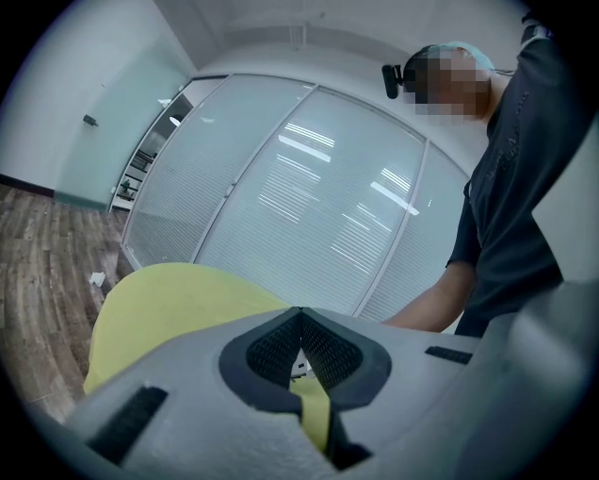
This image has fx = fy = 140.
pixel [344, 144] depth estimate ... 34.1 in
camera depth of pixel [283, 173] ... 34.5 in
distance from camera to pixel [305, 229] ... 33.3 in
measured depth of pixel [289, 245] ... 33.3 in
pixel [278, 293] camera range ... 32.7 in
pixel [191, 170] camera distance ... 35.9 in
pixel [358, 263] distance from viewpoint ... 32.1 in
